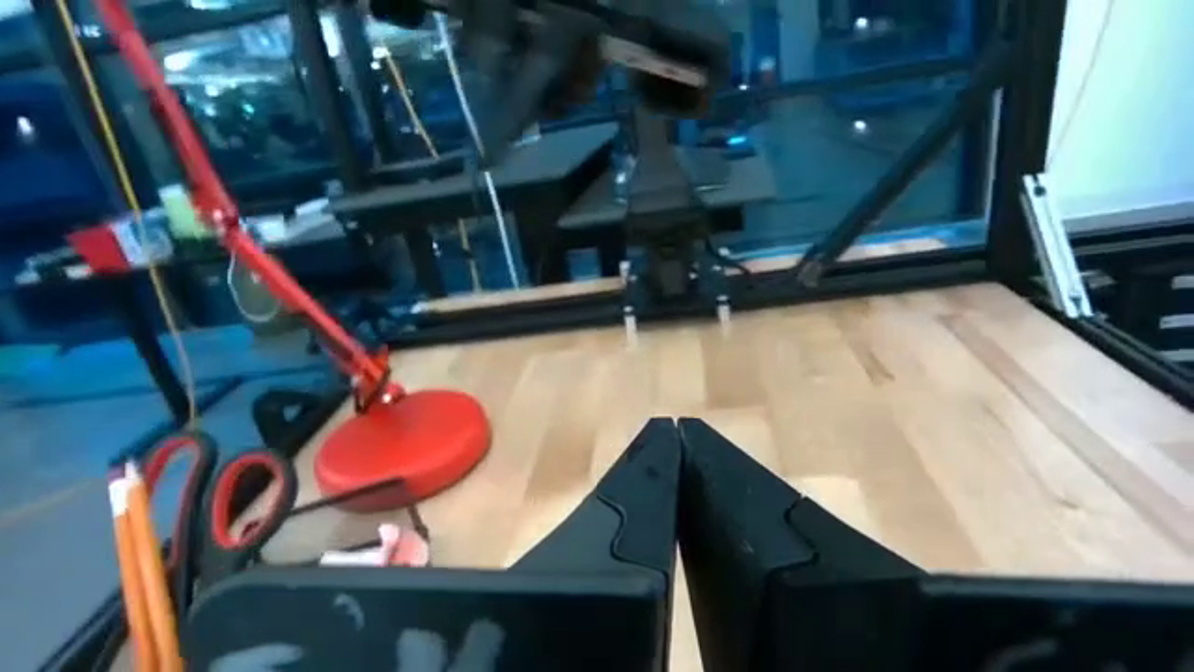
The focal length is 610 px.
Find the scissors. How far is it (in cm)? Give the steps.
Location: (213, 551)
Endpoints: (173, 529), (293, 501)
Size in the image = sqrt((293 - 173)^2 + (529 - 501)^2) = 123 px
Actual size ≈ 5.3 cm
Distance from the camera = focal length * actual size / size in the image = 610 * 5.3 / 123 = 26.3 cm
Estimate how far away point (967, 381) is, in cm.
49.4
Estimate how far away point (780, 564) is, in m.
0.058
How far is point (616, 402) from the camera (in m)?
0.560
